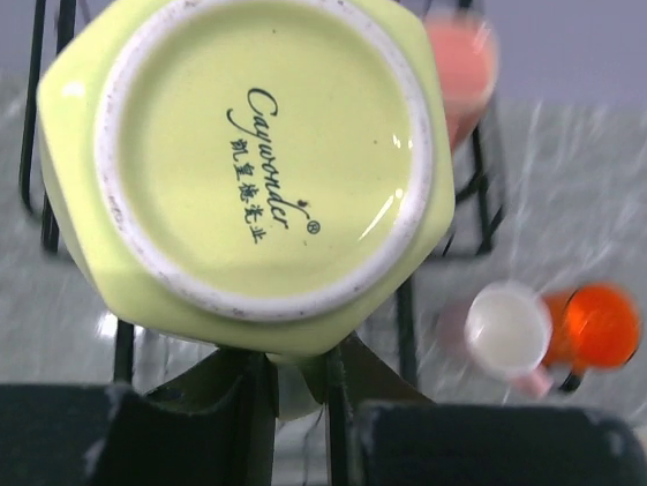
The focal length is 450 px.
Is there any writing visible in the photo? Yes, there is printed writing visible.
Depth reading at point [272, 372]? The depth of point [272, 372] is 105 millimeters.
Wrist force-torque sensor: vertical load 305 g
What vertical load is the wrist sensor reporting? The wrist sensor reports a vertical load of 305 g.
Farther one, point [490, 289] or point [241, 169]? Of the two, point [490, 289] and point [241, 169], the farther is point [490, 289].
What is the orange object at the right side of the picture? An orange cup
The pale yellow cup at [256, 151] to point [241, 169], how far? The segment joining the pale yellow cup at [256, 151] and point [241, 169] has a length of 4 millimeters.
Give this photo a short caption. Gripper holding an upturned cup near a rack
